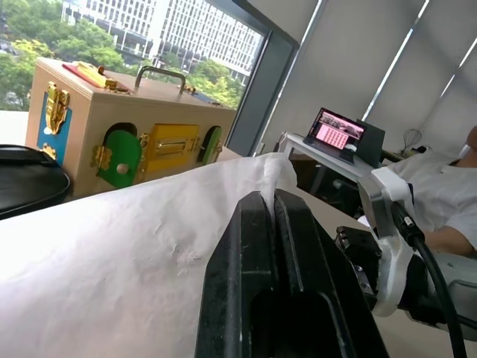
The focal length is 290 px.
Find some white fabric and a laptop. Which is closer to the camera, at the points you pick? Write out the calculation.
White fabric: at (444, 188), depth ≈ 90.9 cm
Laptop: at (335, 134), depth ≈ 160.4 cm
Depths: 90.9 < 160.4
Closer to the camera: white fabric
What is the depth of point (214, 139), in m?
0.532
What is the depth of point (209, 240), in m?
0.091
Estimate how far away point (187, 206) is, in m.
0.104
